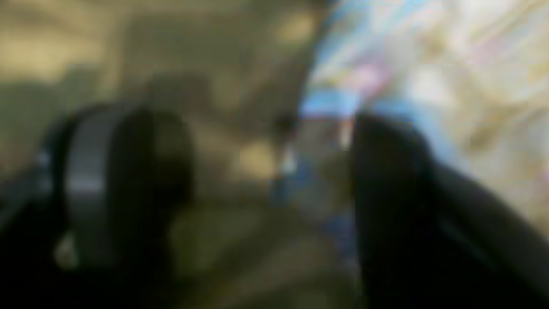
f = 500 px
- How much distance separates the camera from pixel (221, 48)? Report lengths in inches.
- Estimated at 5.2 in.
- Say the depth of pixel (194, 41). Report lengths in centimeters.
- 13.1 cm from the camera.
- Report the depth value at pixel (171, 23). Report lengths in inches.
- 5.1 in from the camera.
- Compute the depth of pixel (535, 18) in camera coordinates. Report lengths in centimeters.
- Estimated at 14.8 cm.
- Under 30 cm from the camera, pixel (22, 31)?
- yep
